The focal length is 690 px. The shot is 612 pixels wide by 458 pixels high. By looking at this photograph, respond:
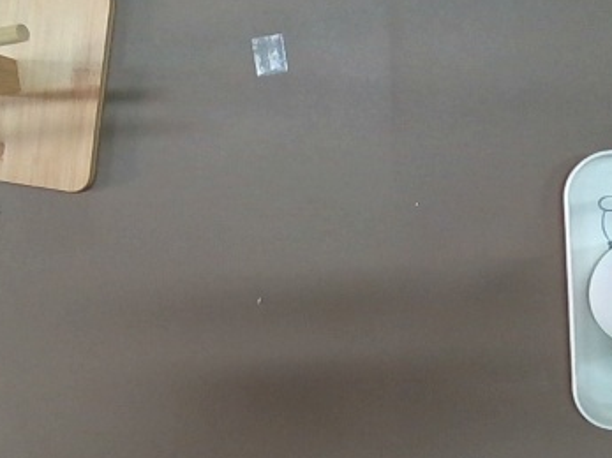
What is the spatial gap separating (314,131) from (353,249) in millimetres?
97

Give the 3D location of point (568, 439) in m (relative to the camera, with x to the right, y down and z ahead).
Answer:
(0.211, 0.169, 0.548)

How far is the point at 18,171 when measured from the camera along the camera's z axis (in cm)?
53.9

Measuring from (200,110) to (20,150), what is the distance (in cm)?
14.6

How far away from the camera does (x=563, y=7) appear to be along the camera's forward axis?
1.688 feet

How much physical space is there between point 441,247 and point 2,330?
36.3cm

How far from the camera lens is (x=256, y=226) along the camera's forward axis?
54.1 centimetres

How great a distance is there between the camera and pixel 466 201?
0.532m

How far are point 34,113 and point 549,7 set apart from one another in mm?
405

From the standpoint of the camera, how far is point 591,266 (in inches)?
20.93

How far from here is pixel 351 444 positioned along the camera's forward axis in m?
0.556

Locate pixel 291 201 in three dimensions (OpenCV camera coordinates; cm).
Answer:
(-1.1, -2.2, 53.8)

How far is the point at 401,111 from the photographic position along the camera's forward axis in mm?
527

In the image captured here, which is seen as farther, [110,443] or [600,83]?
[110,443]

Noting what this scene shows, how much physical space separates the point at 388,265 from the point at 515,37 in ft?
0.654

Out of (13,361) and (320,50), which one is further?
(13,361)

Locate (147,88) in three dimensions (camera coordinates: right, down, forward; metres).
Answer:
(-0.125, -0.110, 0.534)

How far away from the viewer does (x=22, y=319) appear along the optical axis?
1.828ft

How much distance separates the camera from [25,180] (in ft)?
1.769

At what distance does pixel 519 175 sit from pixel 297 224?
0.579 ft
